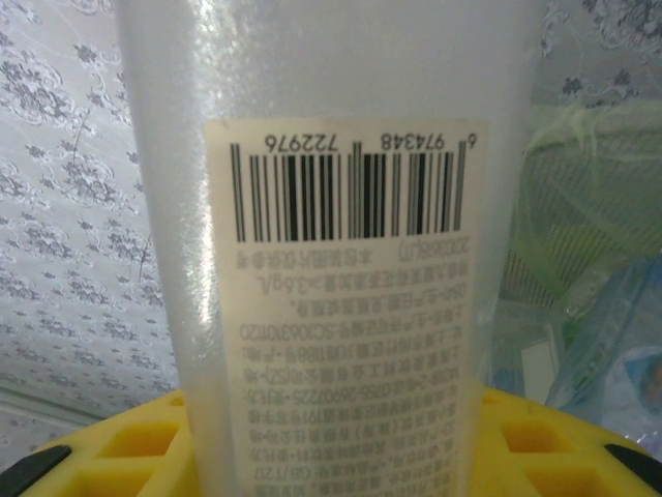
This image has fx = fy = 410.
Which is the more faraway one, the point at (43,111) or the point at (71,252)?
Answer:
the point at (71,252)
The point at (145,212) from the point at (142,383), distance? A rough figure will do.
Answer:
roughly 41 cm
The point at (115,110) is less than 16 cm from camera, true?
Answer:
no
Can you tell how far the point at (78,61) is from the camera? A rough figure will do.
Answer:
roughly 29 cm
